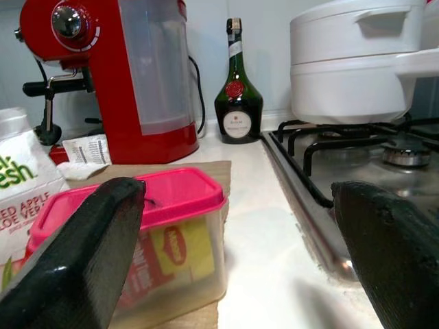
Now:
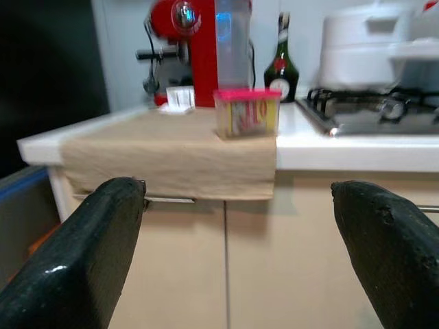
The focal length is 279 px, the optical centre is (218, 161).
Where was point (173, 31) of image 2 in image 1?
[59, 48]
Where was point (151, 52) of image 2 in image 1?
[44, 84]
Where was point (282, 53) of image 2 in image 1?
[236, 75]
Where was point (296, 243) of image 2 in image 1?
out of view
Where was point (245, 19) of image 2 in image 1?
[176, 27]
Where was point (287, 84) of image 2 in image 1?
[248, 116]
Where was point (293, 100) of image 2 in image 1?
[259, 137]
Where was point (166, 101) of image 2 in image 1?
[66, 159]
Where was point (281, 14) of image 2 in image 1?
[230, 20]
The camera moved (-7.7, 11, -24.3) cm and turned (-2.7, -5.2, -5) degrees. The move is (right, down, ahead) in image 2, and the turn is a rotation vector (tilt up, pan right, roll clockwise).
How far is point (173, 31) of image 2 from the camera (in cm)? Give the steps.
In image 1: (59, 48)
Lens distortion: small
Without the rotation = (59, 48) rotated by (2.7, 5.2, 5) degrees = (99, 26)
Shift in x = 99 - 173 = -74 px
Pixels from centre = 99 - 218 = -119 px
Depth = (focal length · move right - pixels from centre · move ahead) / shift = (279 · (-7.7) - (-119) · (-24.3)) / (-74) = (-2148.3 - 2891.7) / (-74) = -5040 / (-74) = 68.1 cm
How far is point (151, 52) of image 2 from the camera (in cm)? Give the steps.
In image 1: (44, 84)
Lens distortion: small
Without the rotation = (44, 84) rotated by (2.7, 5.2, 5) degrees = (83, 60)
Shift in x = 83 - 151 = -68 px
Pixels from centre = 83 - 218 = -135 px
Depth = (focal length · move right - pixels from centre · move ahead) / shift = (279 · (-7.7) - (-135) · (-24.3)) / (-68) = (-2148.3 - 3280.5) / (-68) = -5428.8 / (-68) = 79.8 cm
